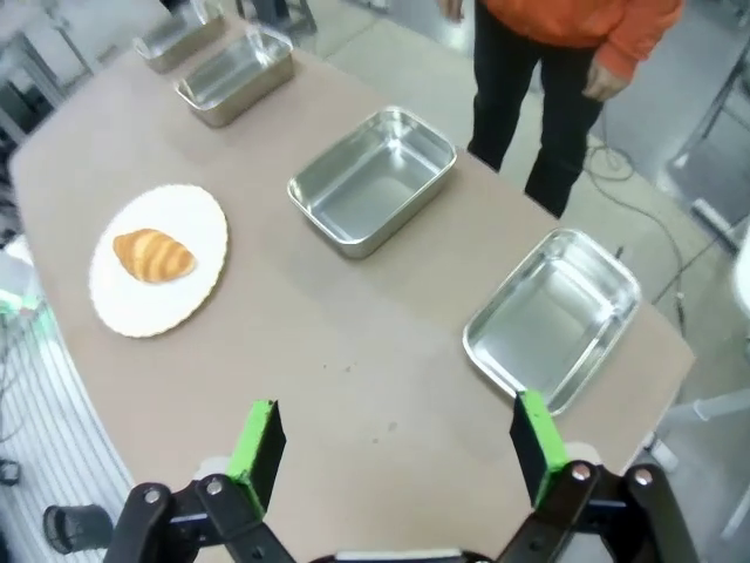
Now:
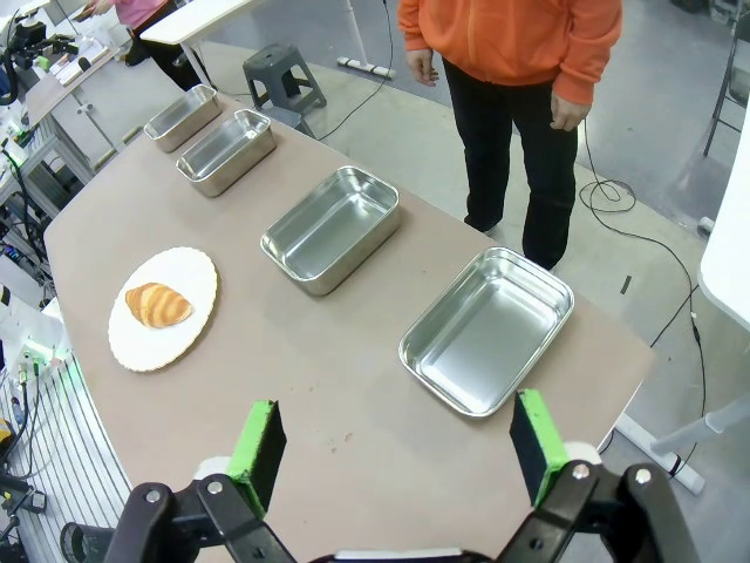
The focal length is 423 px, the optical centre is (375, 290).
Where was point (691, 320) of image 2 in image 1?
[677, 300]
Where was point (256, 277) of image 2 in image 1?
[275, 228]
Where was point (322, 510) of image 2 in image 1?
[363, 507]
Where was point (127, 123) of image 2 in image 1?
[101, 40]
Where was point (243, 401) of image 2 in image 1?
[264, 379]
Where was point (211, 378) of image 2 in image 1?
[223, 348]
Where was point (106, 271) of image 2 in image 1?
[85, 209]
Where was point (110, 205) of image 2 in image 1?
[91, 131]
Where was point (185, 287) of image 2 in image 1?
[188, 236]
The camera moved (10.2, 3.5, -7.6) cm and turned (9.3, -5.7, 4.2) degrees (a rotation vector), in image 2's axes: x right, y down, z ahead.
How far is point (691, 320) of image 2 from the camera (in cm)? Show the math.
Match in image 1: (677, 300)
Lens distortion: too large to triangulate
Estimated depth ≈ 125.3 cm
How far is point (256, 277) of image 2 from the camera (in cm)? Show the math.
Match in image 1: (275, 228)
Lens distortion: small
Corrected for the turn = (275, 228) rotated by (-9.3, 5.7, -4.2) degrees = (318, 303)
Parallax in x = 318 − 256 = 62 px
Pixels from centre = 318 − 375 = -57 px
Depth = (focal length × move right − pixels from centre × move ahead) ÷ parallax = (423 × 10.2 − (-57) × (-7.6)) ÷ 62 = (4314.6 − 433.2) ÷ 62 = 3881.4 ÷ 62 = 62.6 cm
